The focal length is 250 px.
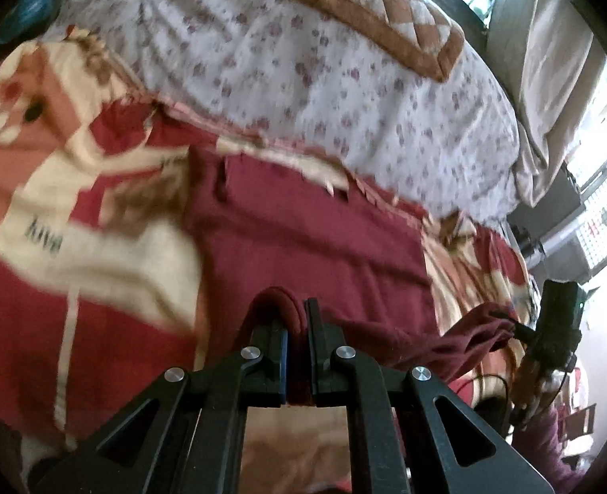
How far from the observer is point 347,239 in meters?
0.343

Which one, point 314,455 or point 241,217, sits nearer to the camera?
point 314,455

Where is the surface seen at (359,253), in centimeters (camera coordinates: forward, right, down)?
(33.9, 7.9, 0.9)

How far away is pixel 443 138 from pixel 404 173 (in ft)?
0.580

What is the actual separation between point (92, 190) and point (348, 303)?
0.340m

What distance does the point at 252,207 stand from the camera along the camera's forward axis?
27.5cm

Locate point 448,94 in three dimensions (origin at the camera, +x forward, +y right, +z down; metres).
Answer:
(0.456, 0.373, -0.387)

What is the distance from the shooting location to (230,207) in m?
0.256

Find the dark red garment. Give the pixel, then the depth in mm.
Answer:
[310,233], 308 mm

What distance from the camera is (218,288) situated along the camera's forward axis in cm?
21.8

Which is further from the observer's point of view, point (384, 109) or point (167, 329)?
point (384, 109)

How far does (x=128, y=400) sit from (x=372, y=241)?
37.5 cm

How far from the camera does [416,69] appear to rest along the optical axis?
0.400m

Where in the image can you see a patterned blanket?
[79, 249]

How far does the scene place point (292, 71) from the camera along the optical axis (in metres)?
0.376

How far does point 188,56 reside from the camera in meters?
0.303

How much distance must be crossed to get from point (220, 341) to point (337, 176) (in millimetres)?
389

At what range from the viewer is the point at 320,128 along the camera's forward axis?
1.438 feet

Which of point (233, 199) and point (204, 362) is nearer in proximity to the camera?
point (204, 362)
